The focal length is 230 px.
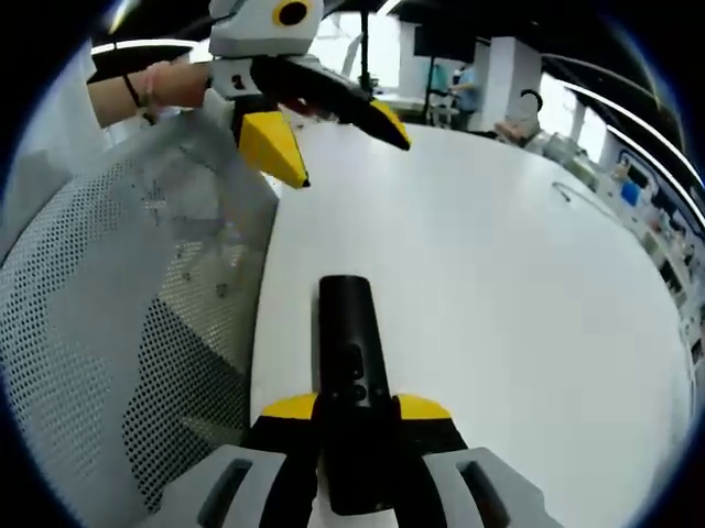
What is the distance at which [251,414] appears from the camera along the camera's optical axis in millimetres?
118

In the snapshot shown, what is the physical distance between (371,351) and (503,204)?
0.329 meters

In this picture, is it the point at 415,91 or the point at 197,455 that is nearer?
the point at 197,455

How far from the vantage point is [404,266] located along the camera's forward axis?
200 millimetres

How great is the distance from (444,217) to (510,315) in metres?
0.142

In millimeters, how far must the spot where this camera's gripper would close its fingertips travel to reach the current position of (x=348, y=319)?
38

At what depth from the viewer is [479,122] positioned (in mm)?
2843

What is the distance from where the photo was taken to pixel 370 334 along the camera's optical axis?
0.131 metres

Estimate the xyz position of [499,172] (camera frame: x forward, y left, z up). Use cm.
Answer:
(40.4, -32.7, 25.2)

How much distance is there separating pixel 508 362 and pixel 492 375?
19 mm

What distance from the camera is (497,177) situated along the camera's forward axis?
375 mm

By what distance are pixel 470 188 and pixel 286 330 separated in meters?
0.342

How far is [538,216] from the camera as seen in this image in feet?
0.937

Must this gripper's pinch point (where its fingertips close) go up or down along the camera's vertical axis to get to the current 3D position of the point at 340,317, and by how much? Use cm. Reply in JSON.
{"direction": "up", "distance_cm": 3.6}

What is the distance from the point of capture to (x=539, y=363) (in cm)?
13.5

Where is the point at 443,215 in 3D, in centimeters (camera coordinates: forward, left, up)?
(25.9, -10.8, 8.3)

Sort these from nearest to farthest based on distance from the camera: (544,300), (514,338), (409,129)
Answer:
1. (514,338)
2. (544,300)
3. (409,129)

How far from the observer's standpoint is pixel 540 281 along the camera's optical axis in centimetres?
19.2

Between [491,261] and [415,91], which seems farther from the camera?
[415,91]

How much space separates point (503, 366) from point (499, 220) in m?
0.210

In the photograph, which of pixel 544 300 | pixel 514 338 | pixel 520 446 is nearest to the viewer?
pixel 520 446

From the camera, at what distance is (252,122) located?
95 millimetres

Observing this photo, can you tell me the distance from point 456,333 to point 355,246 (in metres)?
0.119

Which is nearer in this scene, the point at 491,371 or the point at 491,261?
the point at 491,371

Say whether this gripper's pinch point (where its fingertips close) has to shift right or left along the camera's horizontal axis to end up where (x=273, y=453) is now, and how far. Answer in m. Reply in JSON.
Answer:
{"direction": "left", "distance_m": 0.036}

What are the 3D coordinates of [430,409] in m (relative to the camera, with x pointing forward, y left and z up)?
(0.087, -0.033, -0.055)

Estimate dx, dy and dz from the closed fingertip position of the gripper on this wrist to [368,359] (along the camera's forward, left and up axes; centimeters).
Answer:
(-0.8, 0.3, 1.5)
